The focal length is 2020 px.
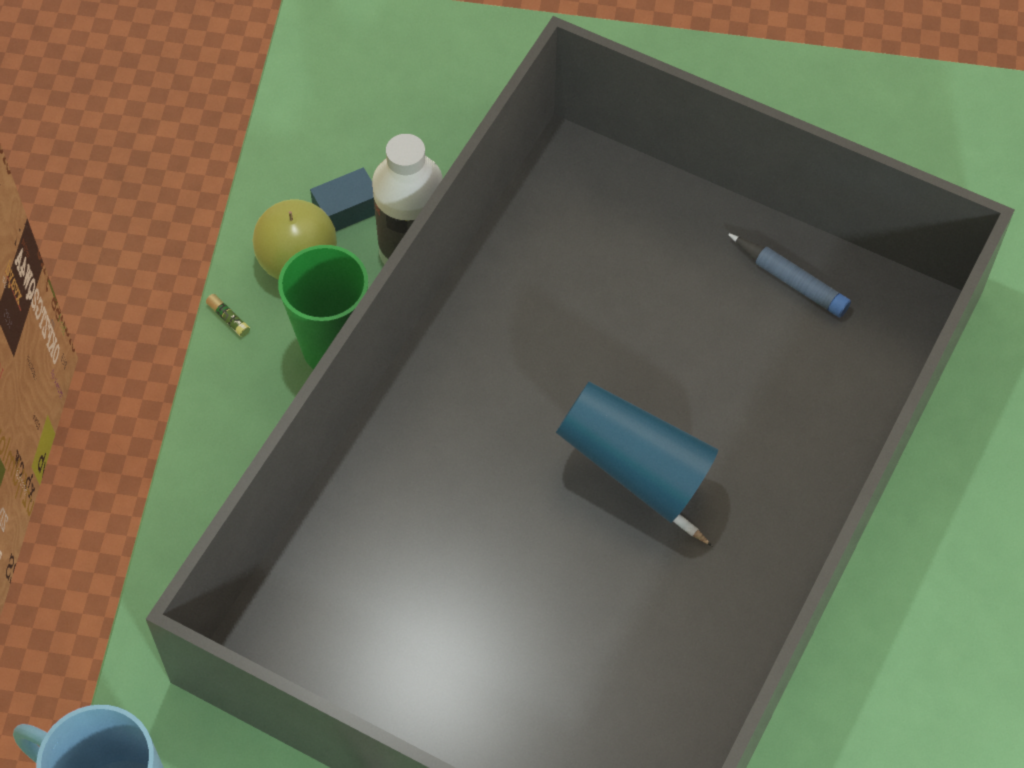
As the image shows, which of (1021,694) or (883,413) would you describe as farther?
(883,413)

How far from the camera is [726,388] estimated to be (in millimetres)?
1604

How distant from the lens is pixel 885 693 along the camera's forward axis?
4.861 feet

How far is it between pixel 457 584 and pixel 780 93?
0.54m

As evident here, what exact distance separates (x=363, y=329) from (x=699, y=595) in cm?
32.2

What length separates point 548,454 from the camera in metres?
1.57

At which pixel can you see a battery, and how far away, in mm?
(228, 315), 1627 mm

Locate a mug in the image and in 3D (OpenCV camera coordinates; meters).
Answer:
[90,741], at (-0.293, 0.248, 1.402)

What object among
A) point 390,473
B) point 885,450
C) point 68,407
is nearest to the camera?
point 885,450

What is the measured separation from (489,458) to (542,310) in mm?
142

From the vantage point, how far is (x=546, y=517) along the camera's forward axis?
1.55 m

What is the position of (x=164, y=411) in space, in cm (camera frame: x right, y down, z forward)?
(-42.9, 3.4, 249.0)

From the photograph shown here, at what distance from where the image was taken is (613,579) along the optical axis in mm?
1522

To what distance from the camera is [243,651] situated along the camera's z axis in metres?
1.49

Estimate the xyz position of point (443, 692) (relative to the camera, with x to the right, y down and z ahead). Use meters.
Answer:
(-0.050, 0.226, 1.477)

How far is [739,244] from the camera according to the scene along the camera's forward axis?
166.1cm

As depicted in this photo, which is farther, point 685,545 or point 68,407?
point 68,407

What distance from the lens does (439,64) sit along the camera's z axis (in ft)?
5.79

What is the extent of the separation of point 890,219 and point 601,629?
412mm
